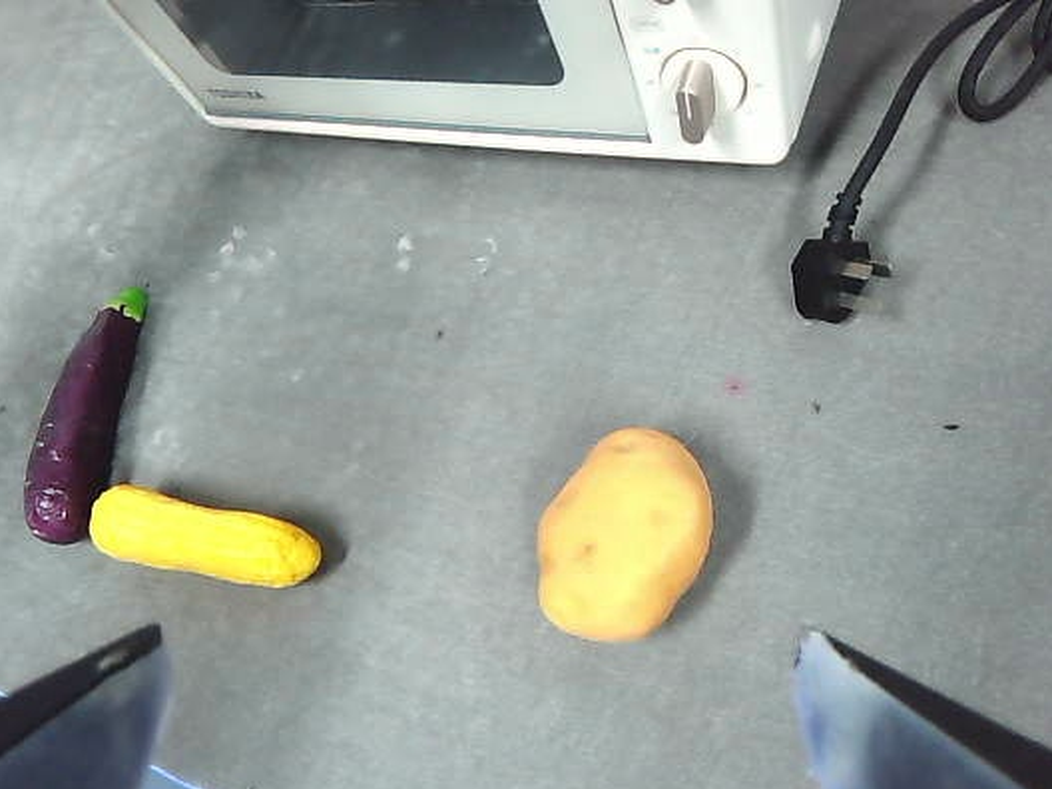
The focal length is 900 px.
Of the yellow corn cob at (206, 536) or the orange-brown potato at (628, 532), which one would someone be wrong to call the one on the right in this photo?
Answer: the yellow corn cob
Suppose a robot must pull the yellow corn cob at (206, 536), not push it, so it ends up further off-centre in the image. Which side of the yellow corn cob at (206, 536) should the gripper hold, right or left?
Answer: left
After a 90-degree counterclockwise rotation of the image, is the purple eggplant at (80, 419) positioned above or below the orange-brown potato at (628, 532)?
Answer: below
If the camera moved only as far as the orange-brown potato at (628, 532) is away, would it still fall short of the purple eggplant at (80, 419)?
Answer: yes
